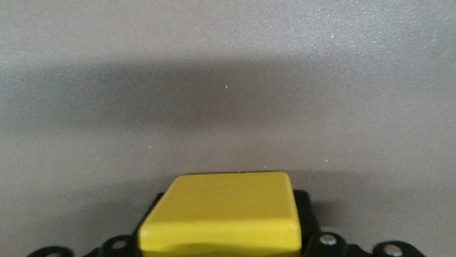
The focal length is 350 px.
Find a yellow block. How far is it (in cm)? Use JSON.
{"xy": [220, 238], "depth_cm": 10.8}
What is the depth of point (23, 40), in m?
0.149
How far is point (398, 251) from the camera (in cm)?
10.6
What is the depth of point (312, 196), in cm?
15.0
